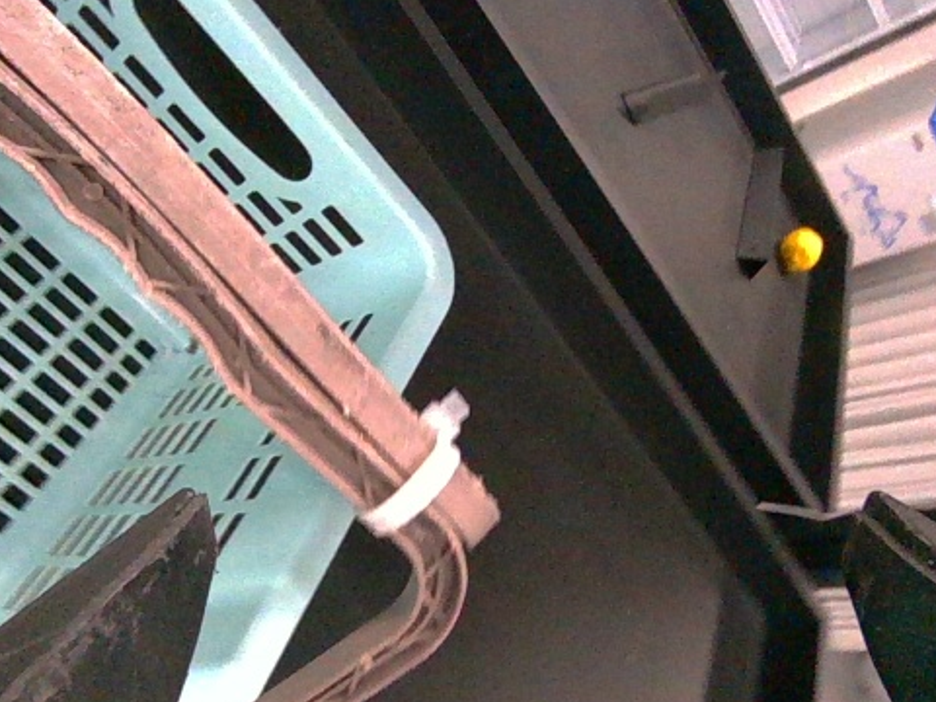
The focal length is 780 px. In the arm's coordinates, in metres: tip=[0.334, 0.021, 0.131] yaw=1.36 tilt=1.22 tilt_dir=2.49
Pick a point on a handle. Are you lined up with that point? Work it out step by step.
Handle: pixel (320, 441)
Going straight down, the gripper lands: left of the image
Error right in the image ≈ 0.024 m
Error up in the image ≈ 0.035 m
Image right, in the arm's axes = (cos(yaw), sin(yaw)) = (cos(1.36), sin(1.36)) = (0.209, 0.978)
Image up, in the arm's axes = (-sin(yaw), cos(yaw)) = (-0.978, 0.209)
Move = error right × image right + error up × image up = 0.024 × (0.209, 0.978) + 0.035 × (-0.978, 0.209) = (-0.029, 0.031) m
Target = tip + move = (0.334, 0.021) + (-0.029, 0.031) = (0.305, 0.052) m
Length of the move = √((-0.029)² + 0.031²) = 0.042 m
Lined up (within 0.02 m)? 0.042 ≥ 0.02, so no
